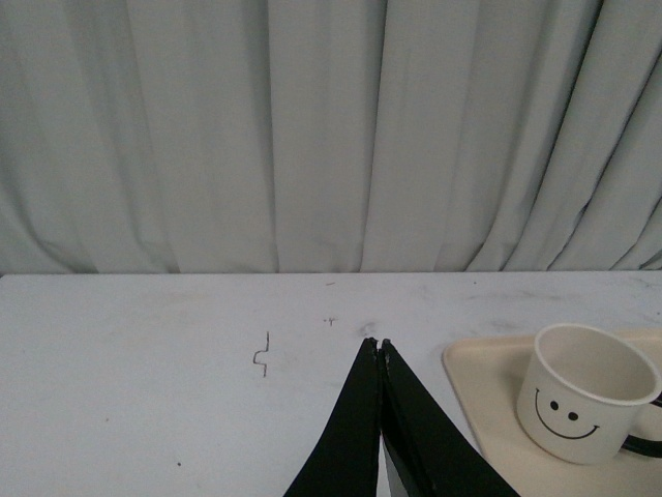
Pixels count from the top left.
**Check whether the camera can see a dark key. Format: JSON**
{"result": false}

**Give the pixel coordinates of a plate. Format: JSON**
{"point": [486, 393]}

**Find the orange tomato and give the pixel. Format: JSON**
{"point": null}

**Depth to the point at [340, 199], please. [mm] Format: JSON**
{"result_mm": 526}

